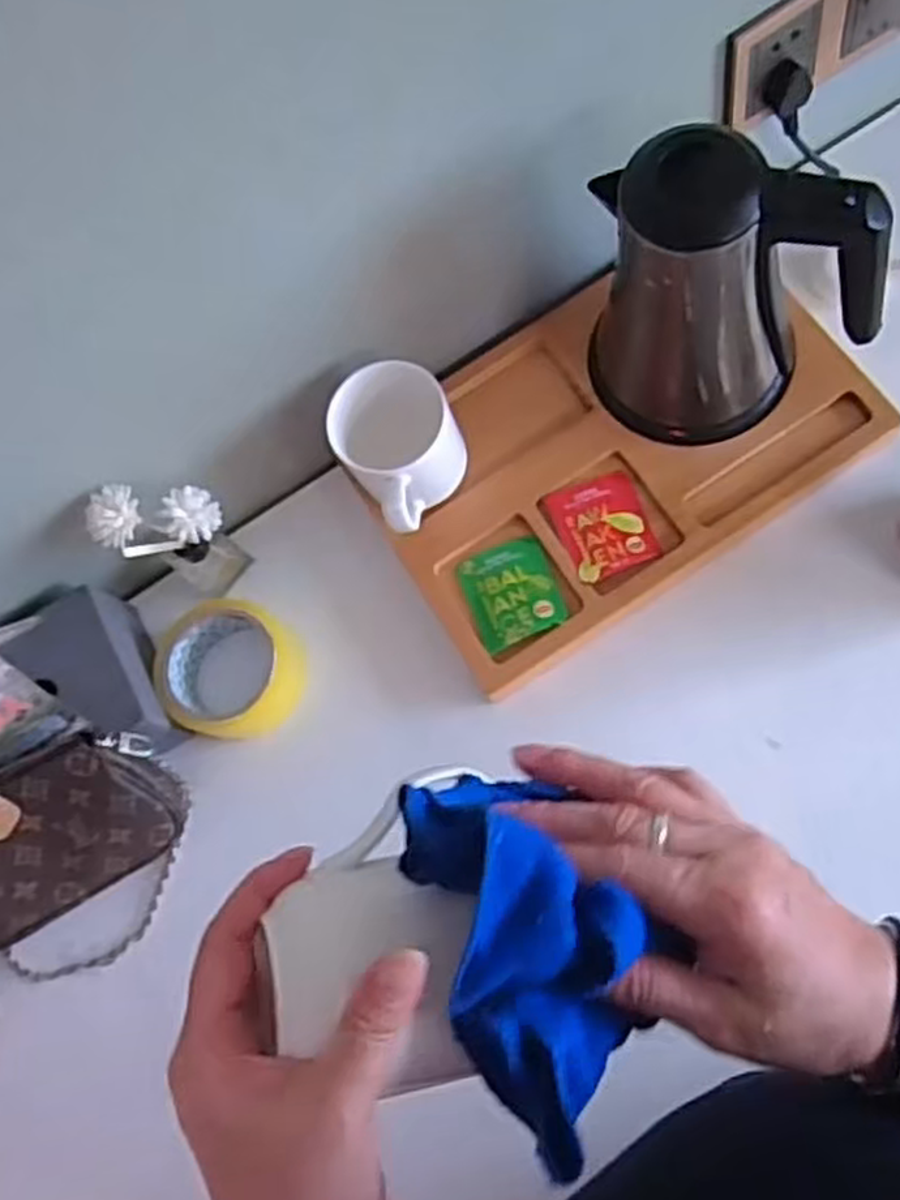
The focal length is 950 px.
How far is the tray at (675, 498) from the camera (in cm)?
70.5
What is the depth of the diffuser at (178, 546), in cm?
67.1
